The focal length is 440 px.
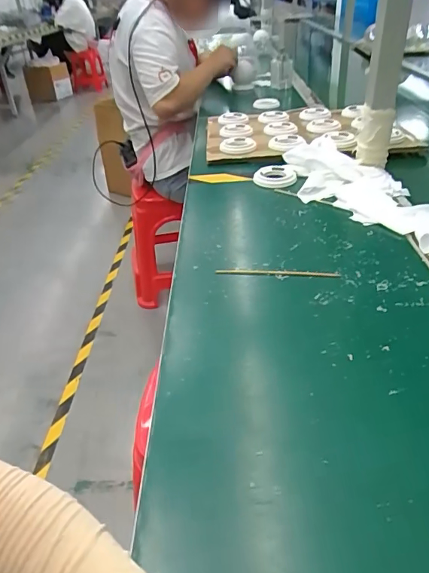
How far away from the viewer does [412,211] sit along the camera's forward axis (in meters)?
0.631

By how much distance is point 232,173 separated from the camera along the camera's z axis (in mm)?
844

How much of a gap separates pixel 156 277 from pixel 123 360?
37.3 cm

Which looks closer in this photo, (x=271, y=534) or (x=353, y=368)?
(x=271, y=534)

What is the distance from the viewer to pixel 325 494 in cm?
29.5

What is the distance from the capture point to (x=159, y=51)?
1.300 meters

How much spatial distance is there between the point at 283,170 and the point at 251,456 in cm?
60.6

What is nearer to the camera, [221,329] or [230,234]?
[221,329]

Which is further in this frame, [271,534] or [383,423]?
[383,423]

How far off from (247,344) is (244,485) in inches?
5.79

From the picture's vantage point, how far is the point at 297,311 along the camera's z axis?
0.463 m

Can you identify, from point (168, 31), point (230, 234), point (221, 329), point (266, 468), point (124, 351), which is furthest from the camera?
point (124, 351)

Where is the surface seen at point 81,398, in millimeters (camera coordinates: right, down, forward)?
(-430, 362, 1417)

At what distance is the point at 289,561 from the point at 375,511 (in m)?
0.066

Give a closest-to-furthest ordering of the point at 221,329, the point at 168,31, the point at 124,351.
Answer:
the point at 221,329 → the point at 168,31 → the point at 124,351

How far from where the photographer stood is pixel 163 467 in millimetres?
313

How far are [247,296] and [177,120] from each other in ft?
3.782

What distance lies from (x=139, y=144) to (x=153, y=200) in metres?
0.202

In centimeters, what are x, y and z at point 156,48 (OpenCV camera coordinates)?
(-16.9, -69.8, 128.7)

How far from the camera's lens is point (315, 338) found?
0.425m

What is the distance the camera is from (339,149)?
0.883 meters

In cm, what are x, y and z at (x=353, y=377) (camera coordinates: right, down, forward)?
(12.2, 8.0, 38.5)

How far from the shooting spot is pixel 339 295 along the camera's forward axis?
488 millimetres
